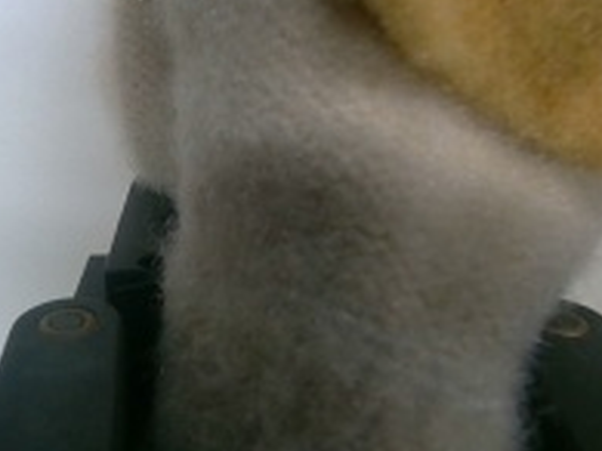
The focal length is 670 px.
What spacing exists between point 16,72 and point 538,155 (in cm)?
12.3

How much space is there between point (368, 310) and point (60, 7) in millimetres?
121

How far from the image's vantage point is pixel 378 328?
2.41 inches

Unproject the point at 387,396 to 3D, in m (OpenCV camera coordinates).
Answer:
(0.008, 0.016, 0.062)

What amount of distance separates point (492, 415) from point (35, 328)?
0.050 m

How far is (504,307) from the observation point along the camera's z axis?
0.064 meters

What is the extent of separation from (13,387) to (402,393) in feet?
0.125

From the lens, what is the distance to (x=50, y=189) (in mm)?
151

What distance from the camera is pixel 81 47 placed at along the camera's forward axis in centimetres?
15.1

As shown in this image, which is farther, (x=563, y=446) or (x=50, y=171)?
(x=50, y=171)

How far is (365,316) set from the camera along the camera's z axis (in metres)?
0.061

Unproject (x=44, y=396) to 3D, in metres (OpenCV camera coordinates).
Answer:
(-0.025, 0.017, 0.063)

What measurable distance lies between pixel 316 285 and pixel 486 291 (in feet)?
0.050

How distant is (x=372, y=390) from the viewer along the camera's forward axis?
62 mm

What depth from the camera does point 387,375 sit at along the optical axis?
0.061 m

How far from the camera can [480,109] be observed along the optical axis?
62mm

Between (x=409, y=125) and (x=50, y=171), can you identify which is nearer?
(x=409, y=125)

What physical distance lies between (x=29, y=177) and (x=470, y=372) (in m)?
0.118

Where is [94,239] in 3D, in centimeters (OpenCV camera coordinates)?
(-4.9, 0.3, 15.5)

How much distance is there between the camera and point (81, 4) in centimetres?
15.0

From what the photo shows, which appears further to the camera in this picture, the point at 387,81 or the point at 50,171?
the point at 50,171
